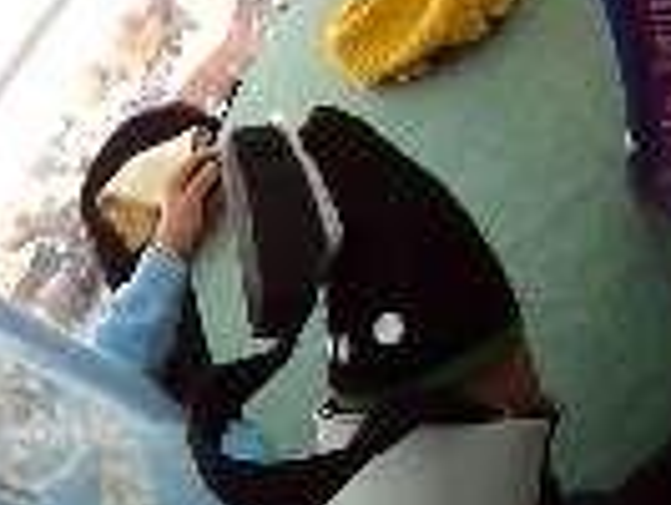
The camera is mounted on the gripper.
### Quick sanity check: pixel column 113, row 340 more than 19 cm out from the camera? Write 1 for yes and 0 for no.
1

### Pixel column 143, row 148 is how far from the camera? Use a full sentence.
The camera sees pixel column 143, row 148 at a depth of 88.2 cm.

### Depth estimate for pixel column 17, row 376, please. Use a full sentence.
The camera is separated from pixel column 17, row 376 by 22.8 cm.

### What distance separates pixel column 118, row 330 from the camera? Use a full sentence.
Pixel column 118, row 330 lies at roughly 42.7 cm from the camera.

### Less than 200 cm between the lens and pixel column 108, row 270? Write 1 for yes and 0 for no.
1

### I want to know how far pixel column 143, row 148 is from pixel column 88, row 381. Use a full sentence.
The distance separating pixel column 143, row 148 and pixel column 88, row 381 is roughly 74.0 cm.

